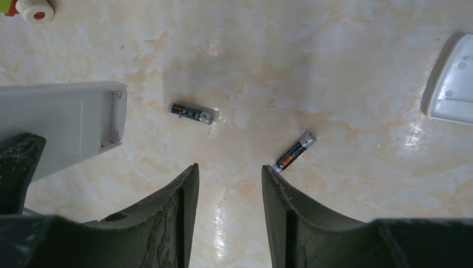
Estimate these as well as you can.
(1) Would the gripper have to move left or right to meet the battery at (191, 113)?
Solution: Left
(2) Forward distance along the gripper's pointing direction, fingertips to the battery at (191, 113)?
Solution: Approximately 2.9in
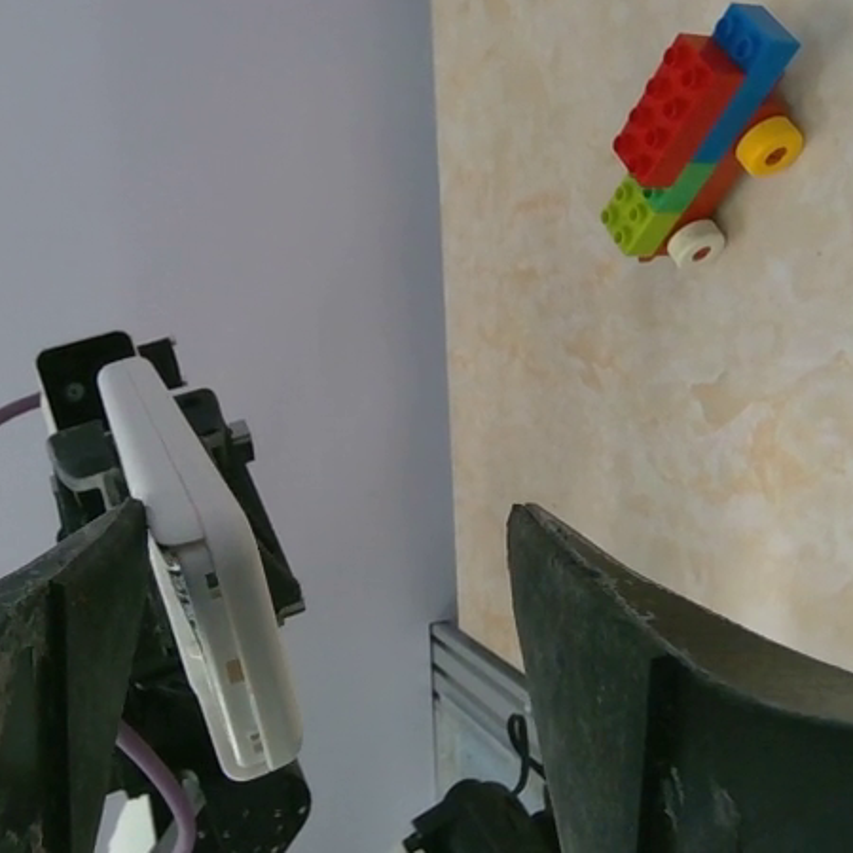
(3) Would the gripper have to move left or right to meet the colourful toy-brick train?
Solution: Right
(4) Forward distance along the gripper's pointing direction, fingertips to the colourful toy-brick train?
Solution: Approximately 10.4in
